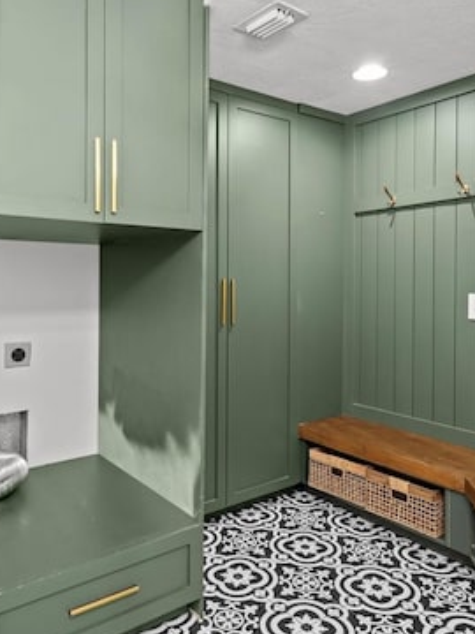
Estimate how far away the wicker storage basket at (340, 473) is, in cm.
277.2
